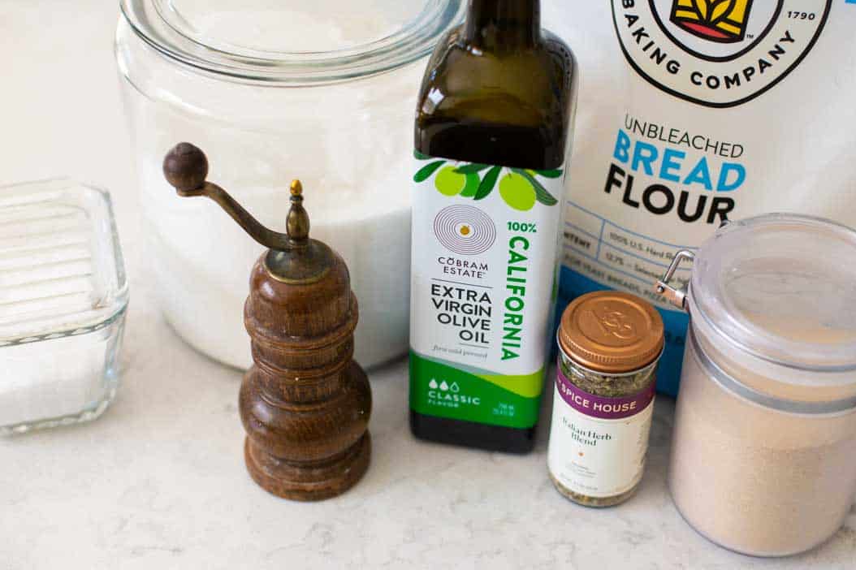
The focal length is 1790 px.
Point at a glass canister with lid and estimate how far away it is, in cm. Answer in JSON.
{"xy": [789, 380], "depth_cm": 76.3}
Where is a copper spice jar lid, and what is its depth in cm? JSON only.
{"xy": [611, 331], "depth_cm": 80.0}
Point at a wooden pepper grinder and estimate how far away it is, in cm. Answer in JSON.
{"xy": [294, 351], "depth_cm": 78.1}
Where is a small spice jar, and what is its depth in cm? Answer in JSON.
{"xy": [604, 395], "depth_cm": 79.9}
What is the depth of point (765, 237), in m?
0.809
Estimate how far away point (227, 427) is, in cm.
87.6
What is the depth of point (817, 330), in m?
0.781
